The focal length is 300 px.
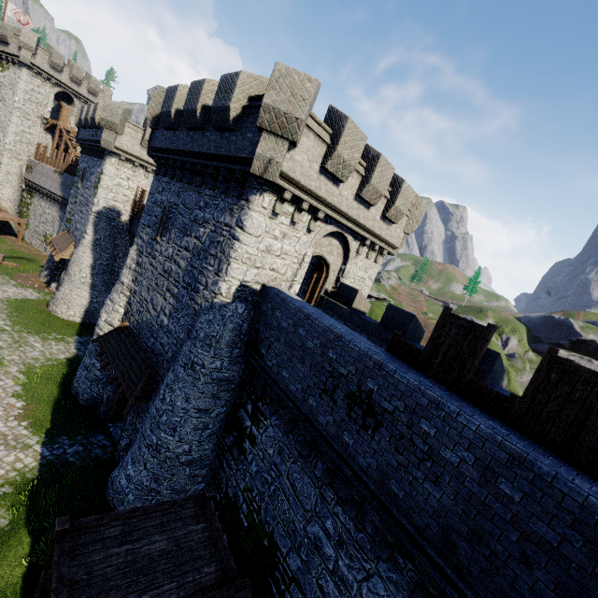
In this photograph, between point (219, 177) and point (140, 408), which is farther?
point (140, 408)

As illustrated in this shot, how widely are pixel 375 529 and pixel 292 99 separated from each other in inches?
457

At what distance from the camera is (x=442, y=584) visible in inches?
210

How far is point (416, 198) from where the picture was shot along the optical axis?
1644 cm

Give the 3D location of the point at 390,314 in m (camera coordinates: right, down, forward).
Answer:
(3.68, 0.62, 12.06)

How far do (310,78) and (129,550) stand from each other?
1388 cm

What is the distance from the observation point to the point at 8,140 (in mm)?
35844

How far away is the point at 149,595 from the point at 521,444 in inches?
344

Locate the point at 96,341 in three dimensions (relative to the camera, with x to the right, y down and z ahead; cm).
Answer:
(-1071, 225, 1583)

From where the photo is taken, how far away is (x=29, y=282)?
1117 inches

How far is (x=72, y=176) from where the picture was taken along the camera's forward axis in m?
34.5

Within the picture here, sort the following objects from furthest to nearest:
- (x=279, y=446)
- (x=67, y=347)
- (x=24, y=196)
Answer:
(x=24, y=196), (x=67, y=347), (x=279, y=446)

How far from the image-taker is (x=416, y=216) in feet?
54.4

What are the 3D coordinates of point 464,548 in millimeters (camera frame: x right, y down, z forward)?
(2838, 4278, 5117)

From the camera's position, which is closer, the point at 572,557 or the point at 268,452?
the point at 572,557

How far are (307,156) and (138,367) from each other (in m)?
11.3

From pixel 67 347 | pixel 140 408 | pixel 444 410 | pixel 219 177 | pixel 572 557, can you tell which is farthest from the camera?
pixel 67 347

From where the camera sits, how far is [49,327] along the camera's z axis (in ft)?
73.7

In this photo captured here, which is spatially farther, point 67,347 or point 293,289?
point 67,347

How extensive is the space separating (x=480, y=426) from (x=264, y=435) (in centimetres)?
736

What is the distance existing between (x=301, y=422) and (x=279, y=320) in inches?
133

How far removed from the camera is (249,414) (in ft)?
38.0

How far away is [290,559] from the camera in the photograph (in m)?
8.61
